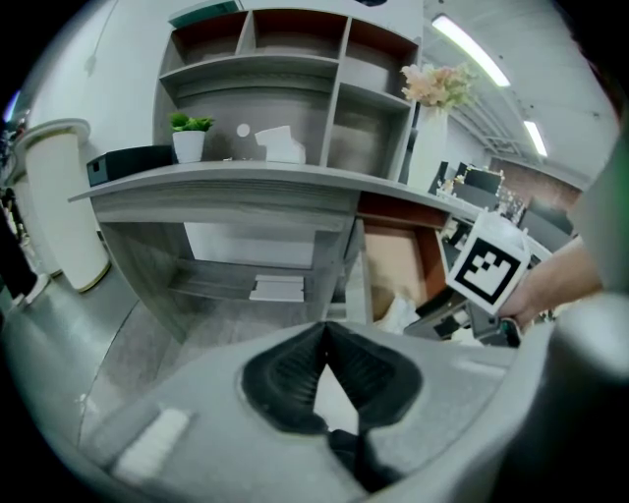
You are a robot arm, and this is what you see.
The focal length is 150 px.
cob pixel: not in frame
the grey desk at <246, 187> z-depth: 18.0 centimeters
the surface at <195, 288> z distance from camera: 46.2 centimeters
